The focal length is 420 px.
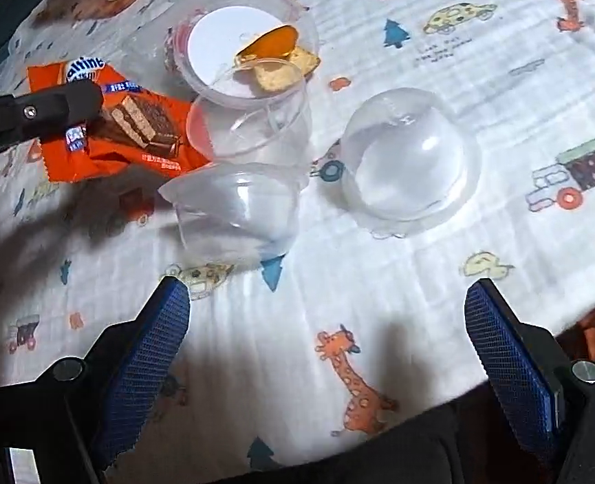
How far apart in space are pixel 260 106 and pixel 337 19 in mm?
96

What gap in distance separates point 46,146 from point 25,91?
18.26 inches

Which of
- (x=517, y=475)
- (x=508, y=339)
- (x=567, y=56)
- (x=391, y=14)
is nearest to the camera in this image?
(x=508, y=339)

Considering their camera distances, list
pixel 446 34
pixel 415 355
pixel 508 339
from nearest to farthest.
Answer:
1. pixel 508 339
2. pixel 415 355
3. pixel 446 34

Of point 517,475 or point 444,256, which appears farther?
point 517,475

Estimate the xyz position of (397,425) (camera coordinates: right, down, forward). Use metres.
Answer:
(0.037, 0.072, 0.151)

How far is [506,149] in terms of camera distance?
179 millimetres

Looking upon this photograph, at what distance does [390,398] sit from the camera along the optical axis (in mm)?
156

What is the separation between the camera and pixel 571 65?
0.584 feet

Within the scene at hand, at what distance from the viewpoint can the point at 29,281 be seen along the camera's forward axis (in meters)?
0.294

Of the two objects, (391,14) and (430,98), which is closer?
(430,98)

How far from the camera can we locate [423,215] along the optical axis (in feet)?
0.600

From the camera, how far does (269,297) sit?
7.88 inches

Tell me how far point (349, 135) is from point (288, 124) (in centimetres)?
4.9

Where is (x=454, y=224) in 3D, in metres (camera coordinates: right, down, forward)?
(0.068, -0.006, 0.176)

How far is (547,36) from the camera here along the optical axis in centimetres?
19.2

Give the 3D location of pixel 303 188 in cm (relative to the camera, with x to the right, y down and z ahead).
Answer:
(0.3, -2.8, 22.2)

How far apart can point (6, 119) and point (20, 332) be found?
0.713ft

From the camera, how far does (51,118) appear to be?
152 mm

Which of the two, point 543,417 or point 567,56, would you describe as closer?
point 543,417

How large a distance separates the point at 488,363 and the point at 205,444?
0.138m

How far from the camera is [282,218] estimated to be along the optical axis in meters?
0.194

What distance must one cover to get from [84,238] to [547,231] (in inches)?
11.37
